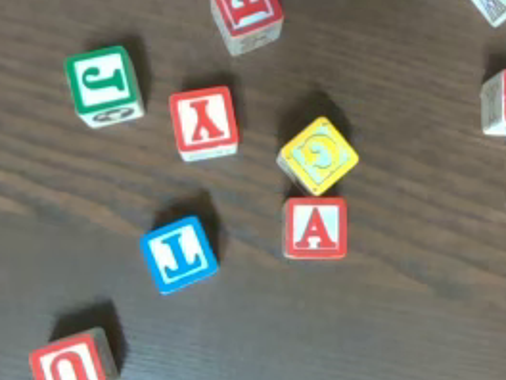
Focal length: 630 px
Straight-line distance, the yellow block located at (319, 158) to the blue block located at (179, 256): 3 in.
